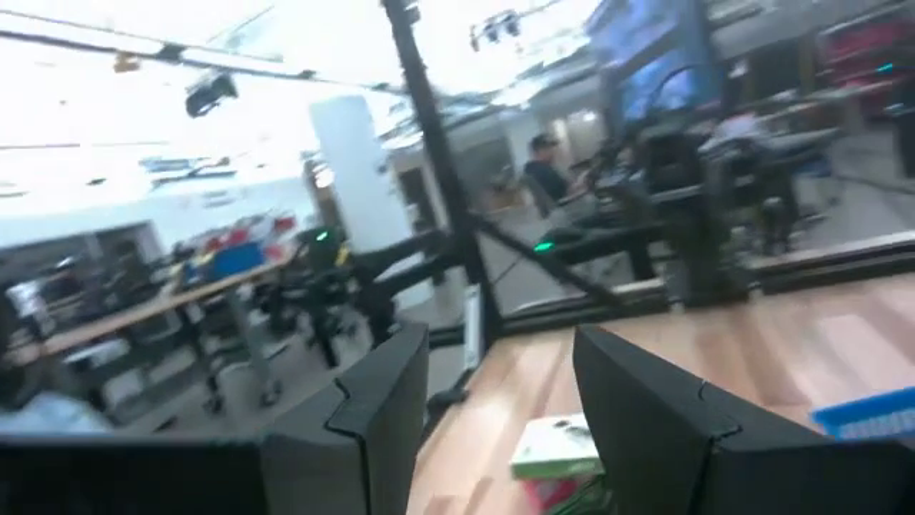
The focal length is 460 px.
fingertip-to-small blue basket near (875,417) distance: 36.0 cm
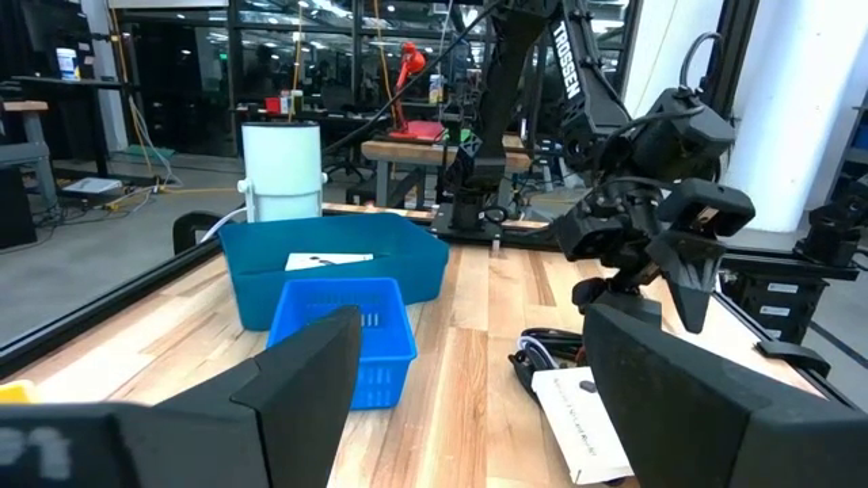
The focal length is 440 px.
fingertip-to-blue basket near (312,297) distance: 37.2 cm
